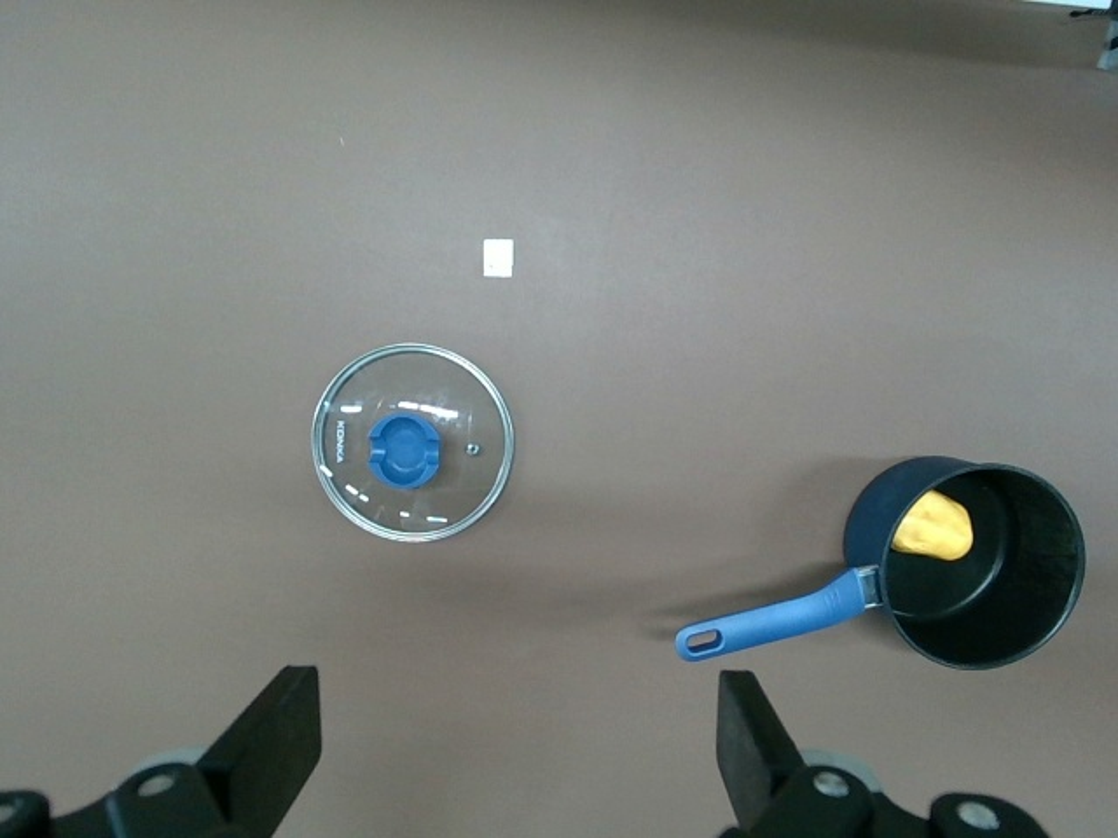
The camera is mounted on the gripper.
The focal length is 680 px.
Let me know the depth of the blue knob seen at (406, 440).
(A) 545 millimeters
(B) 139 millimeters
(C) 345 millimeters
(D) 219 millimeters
A
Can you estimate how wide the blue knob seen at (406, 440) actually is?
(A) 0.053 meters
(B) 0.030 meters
A
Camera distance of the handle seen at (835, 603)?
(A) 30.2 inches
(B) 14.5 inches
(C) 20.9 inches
C
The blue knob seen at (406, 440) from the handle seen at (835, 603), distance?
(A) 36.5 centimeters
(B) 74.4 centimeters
A
